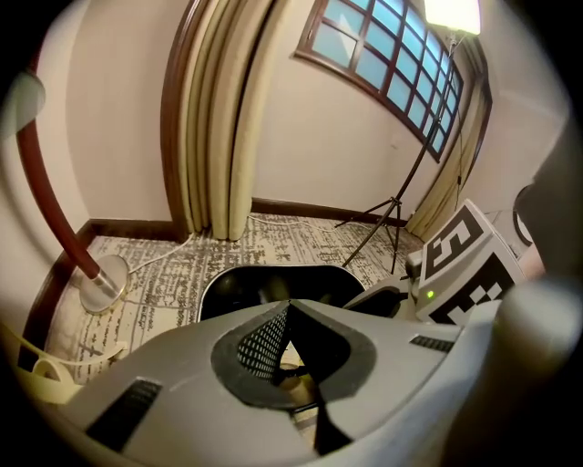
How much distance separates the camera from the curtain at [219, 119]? 33.8 cm.
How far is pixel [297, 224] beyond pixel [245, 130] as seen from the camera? 55.0 cm.
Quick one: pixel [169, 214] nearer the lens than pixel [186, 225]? Yes.
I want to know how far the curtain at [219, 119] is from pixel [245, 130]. 9.7 cm.
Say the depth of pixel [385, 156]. 85.1 cm.
